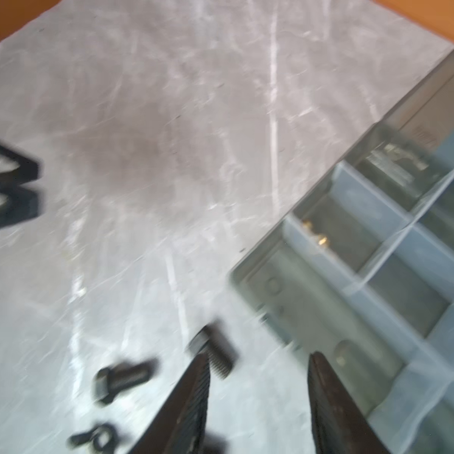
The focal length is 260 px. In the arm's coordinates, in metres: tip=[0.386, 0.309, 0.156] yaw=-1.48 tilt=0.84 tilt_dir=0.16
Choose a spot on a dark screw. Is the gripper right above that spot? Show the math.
Dark screw: pixel (114, 379)
Going straight down, the gripper lands at: (268, 341)
Gap right in the picture ≈ -0.129 m
Gap up in the picture ≈ -0.026 m
Picture right, in the arm's axes = (cos(yaw), sin(yaw)) = (cos(-1.48), sin(-1.48)) = (0.091, -0.996)
Picture up, in the arm's axes = (-sin(yaw), cos(yaw)) = (0.996, 0.091)
Move = gap right · picture right + gap up · picture up = -0.129 · (0.091, -0.996) + (-0.026) · (0.996, 0.091) = (-0.038, 0.126) m
Goal = tip + move = (0.386, 0.309) + (-0.038, 0.126) = (0.348, 0.435) m
Length of the move = √((-0.038)² + 0.126²) = 0.132 m
Lined up (within 0.02 m)? 0.132 ≥ 0.02, so no
